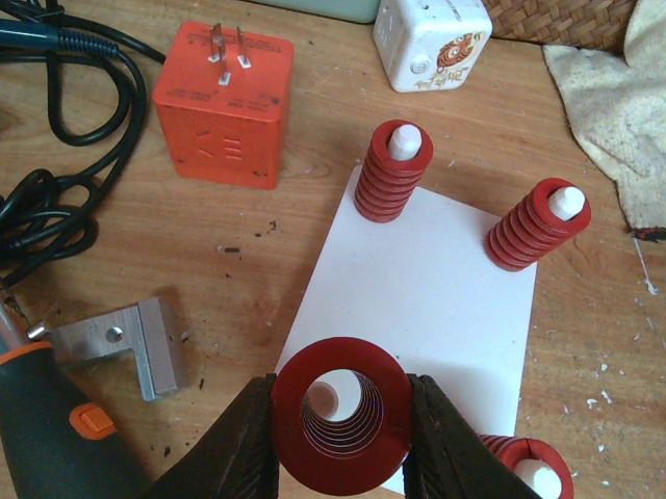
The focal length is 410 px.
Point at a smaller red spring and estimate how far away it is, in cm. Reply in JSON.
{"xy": [528, 233], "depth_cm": 20.0}
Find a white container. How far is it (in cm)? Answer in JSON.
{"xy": [431, 41], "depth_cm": 24.9}
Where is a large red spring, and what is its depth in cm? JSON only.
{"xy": [512, 449], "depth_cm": 14.4}
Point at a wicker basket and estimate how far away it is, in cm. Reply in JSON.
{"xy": [579, 23], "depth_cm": 30.8}
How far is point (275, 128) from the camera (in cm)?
19.5
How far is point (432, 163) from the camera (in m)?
0.27
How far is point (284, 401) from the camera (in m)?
0.09
